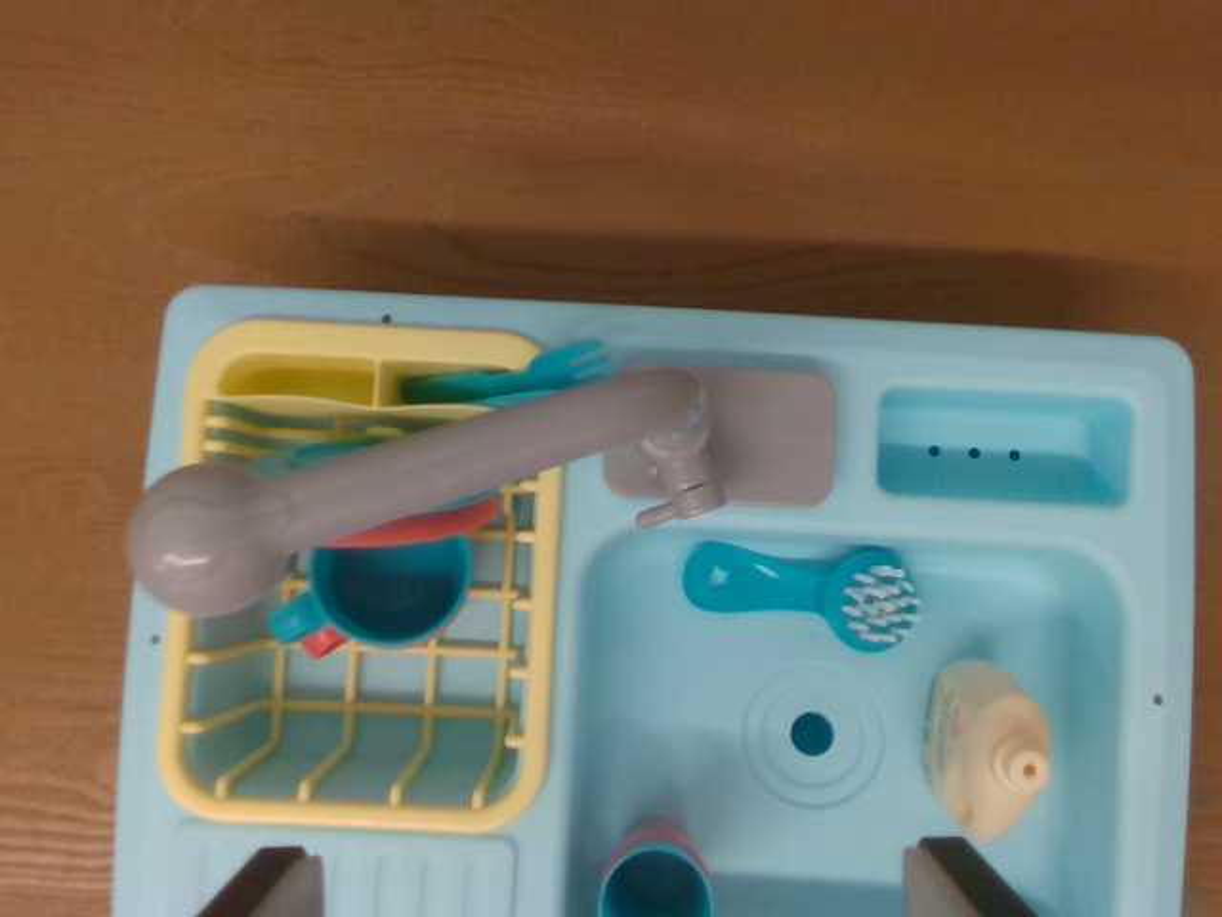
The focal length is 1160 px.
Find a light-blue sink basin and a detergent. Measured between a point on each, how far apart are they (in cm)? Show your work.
Light-blue sink basin: at (652, 765), depth ≈ 48.4 cm
Detergent: at (984, 749), depth ≈ 40.6 cm
Difference across the image ≈ 11.5 cm
Depth difference = 48.4 - 40.6 = 7.8 cm
Total distance = √(difference across the image² + depth difference²) = √(11.5² + 7.8²) = 13.9 cm
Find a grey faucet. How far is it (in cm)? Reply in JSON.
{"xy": [411, 478], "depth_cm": 25.8}
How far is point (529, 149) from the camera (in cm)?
54.0
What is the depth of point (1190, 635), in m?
0.429
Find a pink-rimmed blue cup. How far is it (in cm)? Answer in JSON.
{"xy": [657, 875], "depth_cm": 46.7}
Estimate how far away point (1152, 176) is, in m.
0.533
